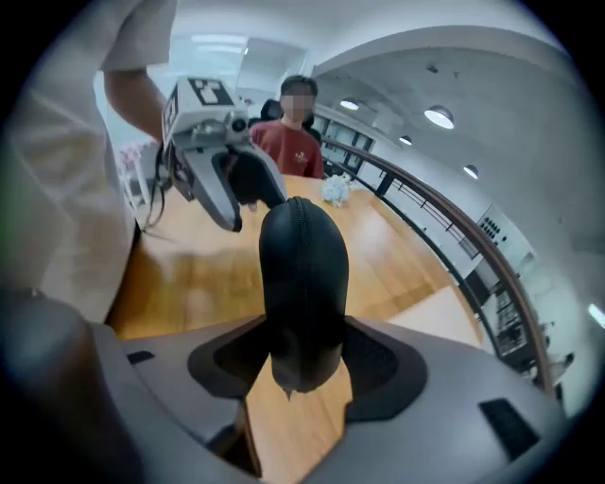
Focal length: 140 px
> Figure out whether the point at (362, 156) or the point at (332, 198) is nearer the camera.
the point at (332, 198)
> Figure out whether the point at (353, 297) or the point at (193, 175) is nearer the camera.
the point at (193, 175)
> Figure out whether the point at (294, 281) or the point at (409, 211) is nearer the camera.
the point at (294, 281)
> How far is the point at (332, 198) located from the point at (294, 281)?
473 millimetres
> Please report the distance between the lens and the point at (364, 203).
632 millimetres
